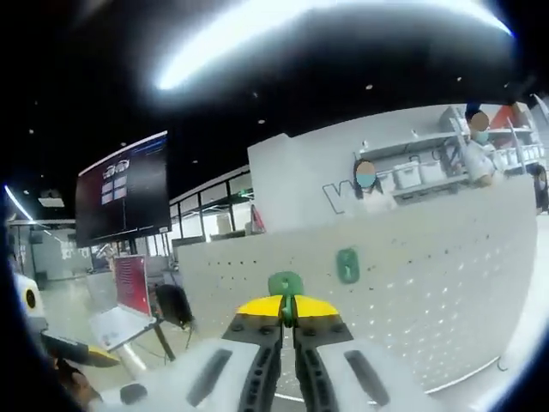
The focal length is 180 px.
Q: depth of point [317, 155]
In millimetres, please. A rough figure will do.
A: roughly 2712 millimeters
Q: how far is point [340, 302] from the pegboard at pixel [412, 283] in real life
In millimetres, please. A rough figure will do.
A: roughly 93 millimeters
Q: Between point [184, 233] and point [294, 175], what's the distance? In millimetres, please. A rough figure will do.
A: roughly 4021 millimeters
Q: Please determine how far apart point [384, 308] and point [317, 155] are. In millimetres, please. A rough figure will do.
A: roughly 2744 millimeters
